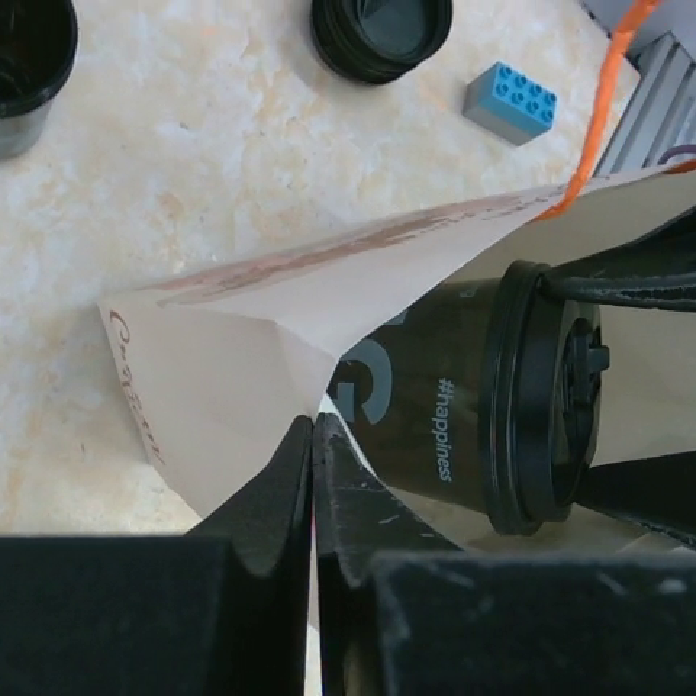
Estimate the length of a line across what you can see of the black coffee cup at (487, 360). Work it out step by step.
Physical span: about 7.7 cm
Edges: (429, 496), (529, 263)
Apparent span = sqrt((529 - 429)^2 + (496 - 263)^2) = 254 px
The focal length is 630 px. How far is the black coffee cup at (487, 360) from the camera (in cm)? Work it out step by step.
Depth = focal length * physical span / apparent span = 630 * 7.7 / 254 = 19.1 cm
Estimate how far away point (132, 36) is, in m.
0.417
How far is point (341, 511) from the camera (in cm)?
8.8
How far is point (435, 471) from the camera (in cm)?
18.9
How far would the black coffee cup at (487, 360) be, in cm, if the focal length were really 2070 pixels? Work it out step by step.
Depth = focal length * physical span / apparent span = 2070 * 7.7 / 254 = 62.8 cm
